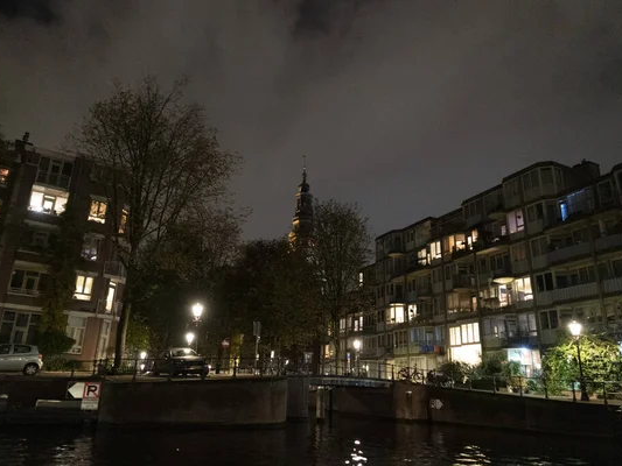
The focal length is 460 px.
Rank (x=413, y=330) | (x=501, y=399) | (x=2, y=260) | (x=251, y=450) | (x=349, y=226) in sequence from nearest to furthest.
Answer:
(x=251, y=450) → (x=501, y=399) → (x=2, y=260) → (x=349, y=226) → (x=413, y=330)

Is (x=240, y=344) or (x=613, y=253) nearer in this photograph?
(x=613, y=253)

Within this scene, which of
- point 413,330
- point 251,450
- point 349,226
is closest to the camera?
point 251,450

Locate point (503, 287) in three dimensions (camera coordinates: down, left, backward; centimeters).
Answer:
(526, -1860, -4508)

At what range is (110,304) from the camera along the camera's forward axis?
133 ft

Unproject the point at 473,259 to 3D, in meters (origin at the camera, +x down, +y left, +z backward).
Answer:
(2.79, -17.13, -49.19)

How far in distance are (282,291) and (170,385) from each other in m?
22.6

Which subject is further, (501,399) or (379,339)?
(379,339)

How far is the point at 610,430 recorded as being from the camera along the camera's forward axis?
2430 cm

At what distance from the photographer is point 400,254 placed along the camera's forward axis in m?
62.1

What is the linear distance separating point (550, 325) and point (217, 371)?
27283mm

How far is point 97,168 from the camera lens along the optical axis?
3089 cm

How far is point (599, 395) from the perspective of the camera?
27844 mm

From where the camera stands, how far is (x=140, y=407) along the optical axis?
79.0 feet

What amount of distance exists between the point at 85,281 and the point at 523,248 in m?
39.1

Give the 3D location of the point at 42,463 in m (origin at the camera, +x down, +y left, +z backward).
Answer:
(7.48, 8.72, -14.60)

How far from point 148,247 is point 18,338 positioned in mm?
12826

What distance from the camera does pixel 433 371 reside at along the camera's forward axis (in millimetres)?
41719

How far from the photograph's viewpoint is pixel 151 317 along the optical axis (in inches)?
2153

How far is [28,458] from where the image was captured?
599 inches

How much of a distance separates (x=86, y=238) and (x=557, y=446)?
36.7 m

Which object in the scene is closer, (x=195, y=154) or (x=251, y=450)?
(x=251, y=450)

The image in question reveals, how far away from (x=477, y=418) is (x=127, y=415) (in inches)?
898
